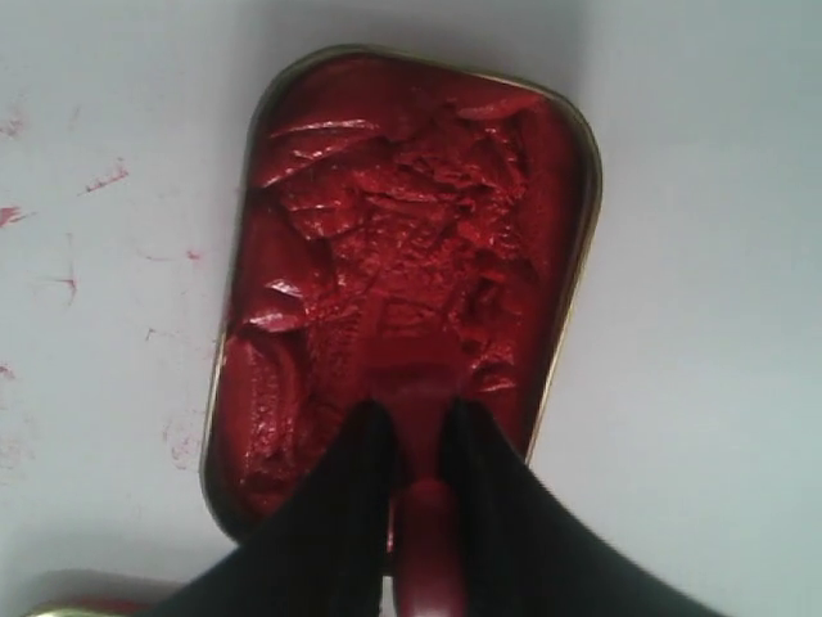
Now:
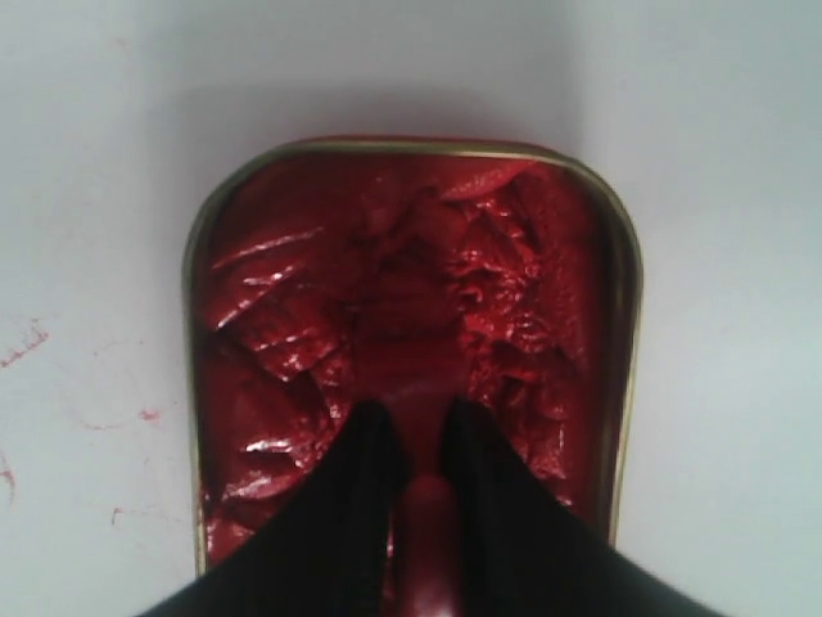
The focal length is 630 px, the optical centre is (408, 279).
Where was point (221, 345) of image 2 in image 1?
[265, 200]
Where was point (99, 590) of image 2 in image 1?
[124, 397]
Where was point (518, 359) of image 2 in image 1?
[494, 264]
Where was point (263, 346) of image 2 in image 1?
[297, 208]
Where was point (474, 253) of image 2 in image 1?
[475, 167]
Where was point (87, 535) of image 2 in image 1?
[125, 347]
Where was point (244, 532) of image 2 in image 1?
[254, 353]
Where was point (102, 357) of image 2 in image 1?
[165, 199]
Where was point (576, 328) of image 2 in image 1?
[545, 241]
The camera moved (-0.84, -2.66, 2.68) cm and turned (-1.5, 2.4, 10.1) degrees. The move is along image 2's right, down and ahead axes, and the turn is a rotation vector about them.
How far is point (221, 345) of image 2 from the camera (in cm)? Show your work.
Same point in image 1: (265, 200)
Lens distortion: small
Without the rotation = (265, 200) rotated by (1.5, -2.4, -10.1) degrees = (223, 211)
Disparity in y = 211 - 345 = -134 px
Pixels from centre = 211 - 279 = -68 px
Depth = (focal length * move down - pixels from centre * move ahead) / disparity = (630 * (-2.66) - (-68) * 2.68) / (-134) = (-1675.8 - (-182.24)) / (-134) = -1493.56 / (-134) = 11.1 cm
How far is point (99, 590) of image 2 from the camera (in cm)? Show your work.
Same point in image 1: (124, 397)
Lens distortion: small
Without the rotation = (124, 397) rotated by (1.5, -2.4, -10.1) degrees = (118, 433)
Disparity in y = 433 - 590 = -157 px
Pixels from centre = 433 - 279 = 154 px
Depth = (focal length * move down - pixels from centre * move ahead) / disparity = (630 * (-2.66) - 154 * 2.68) / (-157) = (-1675.8 - 412.72) / (-157) = -2088.52 / (-157) = 13.3 cm
